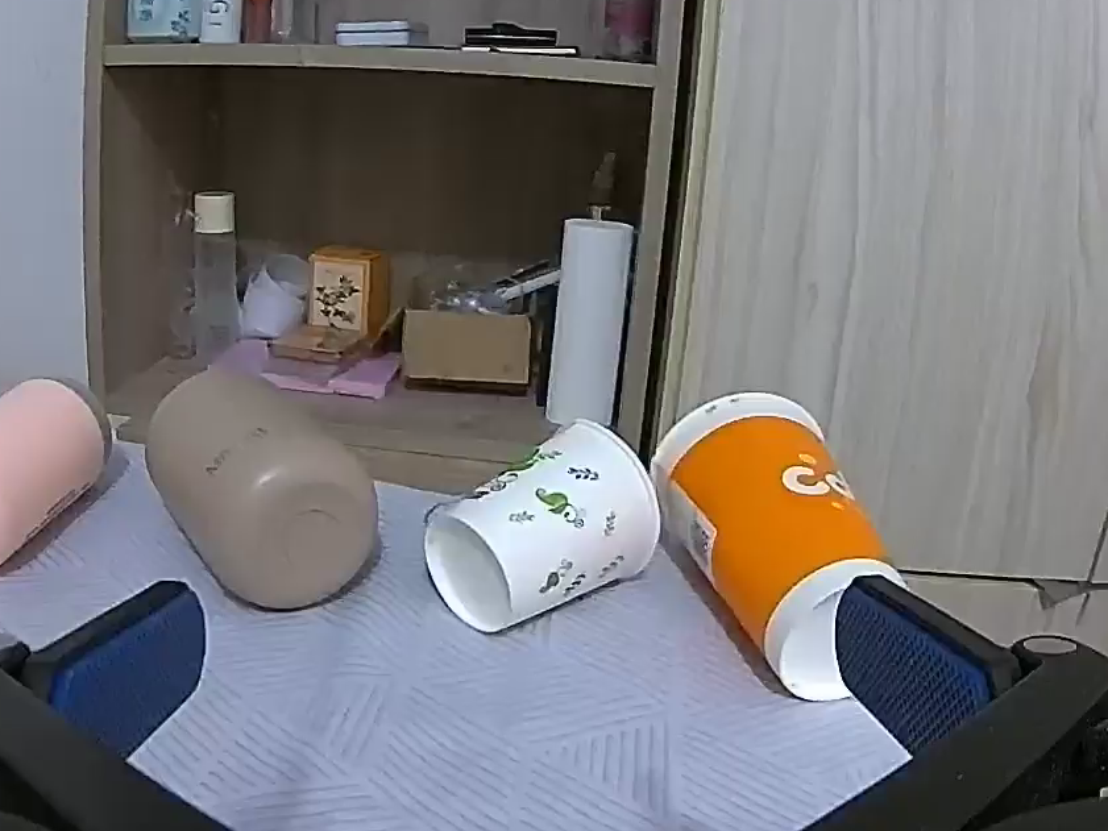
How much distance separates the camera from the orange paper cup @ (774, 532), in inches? Somewhere near 14.8 in.
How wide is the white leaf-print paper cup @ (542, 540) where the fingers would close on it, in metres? Probably around 0.061 m.
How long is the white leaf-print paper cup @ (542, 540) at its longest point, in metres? Looks like 0.102 m.
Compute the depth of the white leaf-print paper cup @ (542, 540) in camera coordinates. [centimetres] The camera is 37.8 cm from the white leaf-print paper cup @ (542, 540).
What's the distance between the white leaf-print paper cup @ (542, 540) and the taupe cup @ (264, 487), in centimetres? My estimate is 10.9 cm.
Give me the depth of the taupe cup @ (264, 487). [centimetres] It's about 36.4 cm away.
